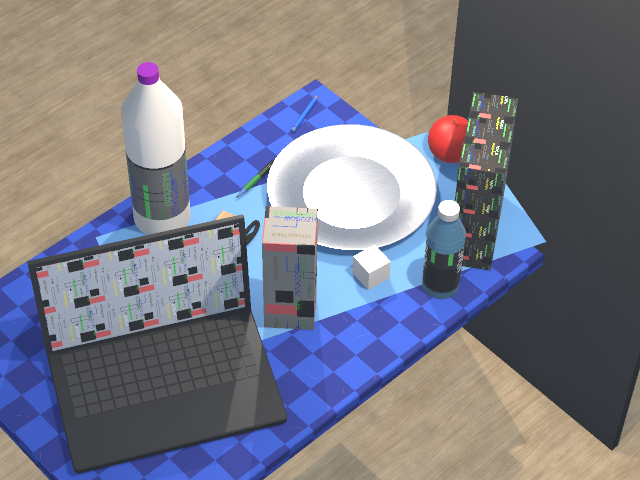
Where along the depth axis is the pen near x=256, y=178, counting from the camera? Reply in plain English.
Seen from the camera, the pen near x=256, y=178 lies at a depth of 2.48 meters.

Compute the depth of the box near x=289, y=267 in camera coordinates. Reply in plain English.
The range from the camera to the box near x=289, y=267 is 2.19 meters.

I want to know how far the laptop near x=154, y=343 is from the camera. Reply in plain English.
The laptop near x=154, y=343 sits 2.26 meters from the camera.

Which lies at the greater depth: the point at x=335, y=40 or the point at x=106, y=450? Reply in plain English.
Between the point at x=335, y=40 and the point at x=106, y=450, the greater distance from the camera belongs to the point at x=335, y=40.

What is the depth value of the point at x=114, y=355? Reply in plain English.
The point at x=114, y=355 appears at a camera distance of 2.25 meters.

